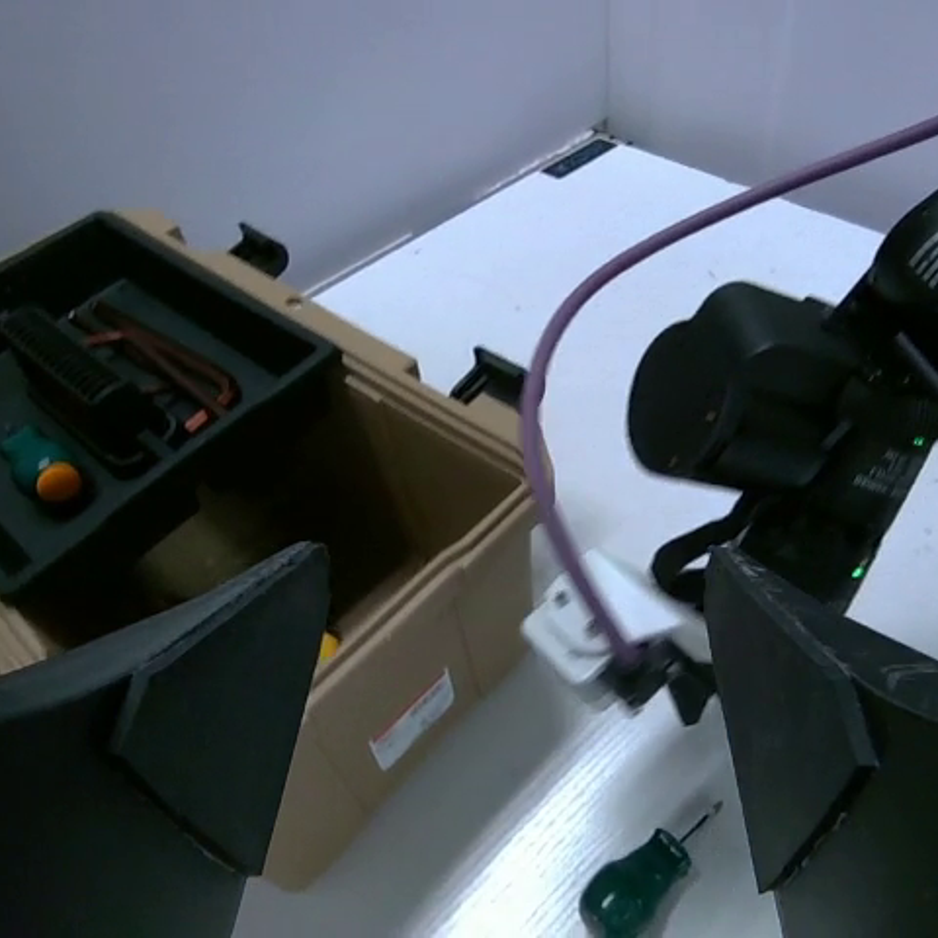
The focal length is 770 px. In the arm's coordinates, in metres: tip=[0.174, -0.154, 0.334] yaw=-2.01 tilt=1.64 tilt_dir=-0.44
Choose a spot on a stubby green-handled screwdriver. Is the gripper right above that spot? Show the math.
Stubby green-handled screwdriver: at (622, 899)
Where the gripper would land: below the picture
Error right in the picture ≈ 0.028 m
Error up in the picture ≈ 0.015 m
Picture right, in the arm's axes = (cos(yaw), sin(yaw)) = (cos(-2.01), sin(-2.01)) = (-0.425, -0.905)
Picture up, in the arm's axes = (-sin(yaw), cos(yaw)) = (0.905, -0.425)
Move = error right · picture right + error up · picture up = 0.028 · (-0.425, -0.905) + 0.015 · (0.905, -0.425) = (0.002, -0.032) m
Goal = tip + move = (0.174, -0.154) + (0.002, -0.032) = (0.176, -0.186) m
Distance to move = √(0.002² + (-0.032)²) = 0.032 m
Lined up (within 0.02 m)? 0.032 ≥ 0.02, so no
